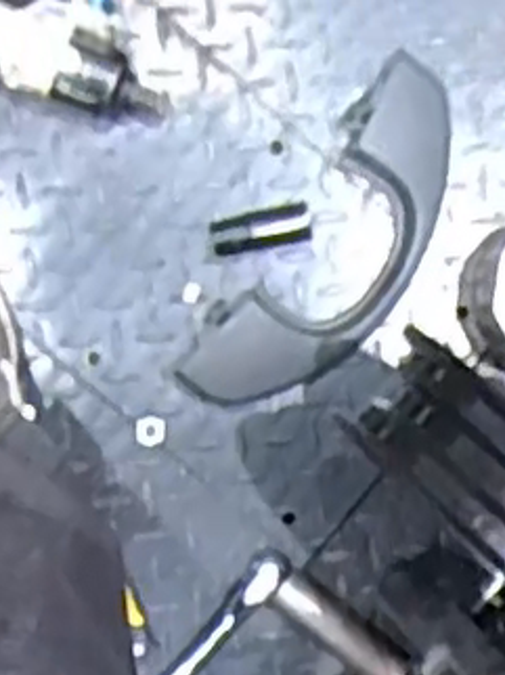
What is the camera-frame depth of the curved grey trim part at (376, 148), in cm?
114.2
